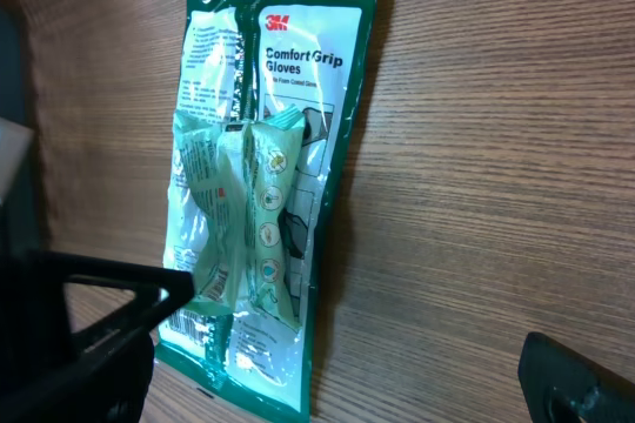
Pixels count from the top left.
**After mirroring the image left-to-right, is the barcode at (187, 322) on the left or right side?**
Right.

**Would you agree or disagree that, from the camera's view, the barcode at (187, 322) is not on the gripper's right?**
Agree.

